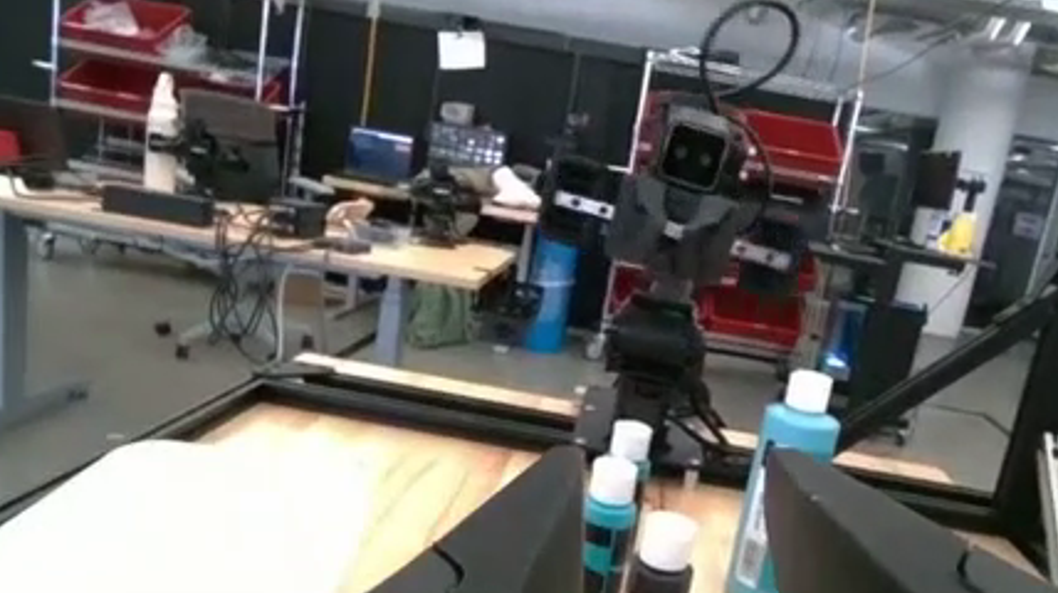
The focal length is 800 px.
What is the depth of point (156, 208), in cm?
211.1
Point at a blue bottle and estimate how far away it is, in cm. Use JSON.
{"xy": [614, 475], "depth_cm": 48.5}
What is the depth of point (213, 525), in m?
0.402
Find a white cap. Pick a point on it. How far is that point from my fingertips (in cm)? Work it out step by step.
Where the fingertips would meet: at (681, 490), depth ≈ 11.0 cm
White cap: at (668, 529), depth ≈ 41.5 cm
Ahead = object depth − fingertip depth = 41.5 − 11.0 = 30.5 cm
Right of the fingertips ≈ 2.2 cm
Down from the fingertips ≈ 7.4 cm
Straight-line distance = √(ahead² + right² + down²) = √(30.5² + 2.2² + 7.4²) = 31.5 cm
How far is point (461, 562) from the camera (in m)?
0.073
